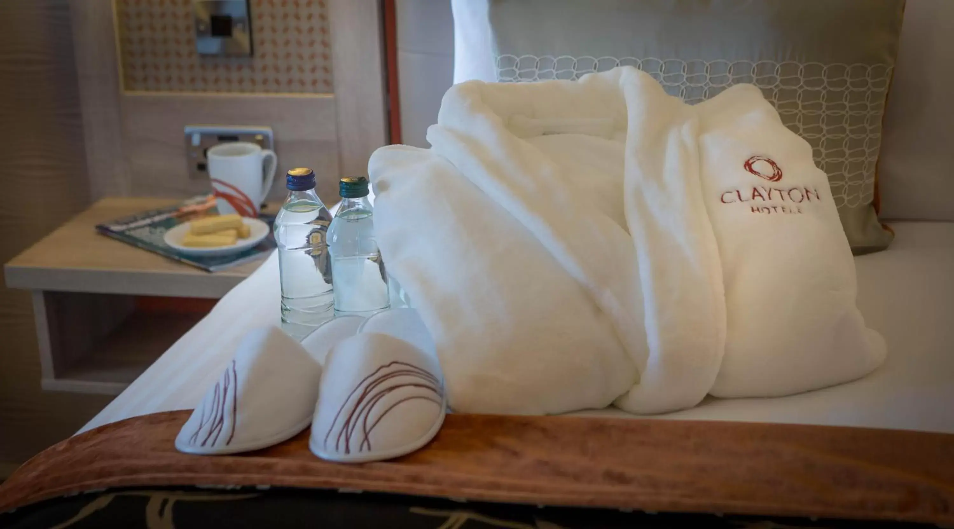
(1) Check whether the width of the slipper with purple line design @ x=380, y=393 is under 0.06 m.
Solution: Nope.
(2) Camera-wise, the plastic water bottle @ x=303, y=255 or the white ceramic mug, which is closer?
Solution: plastic water bottle
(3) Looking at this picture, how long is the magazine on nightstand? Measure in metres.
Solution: 0.3
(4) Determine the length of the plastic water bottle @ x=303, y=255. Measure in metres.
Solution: 0.2
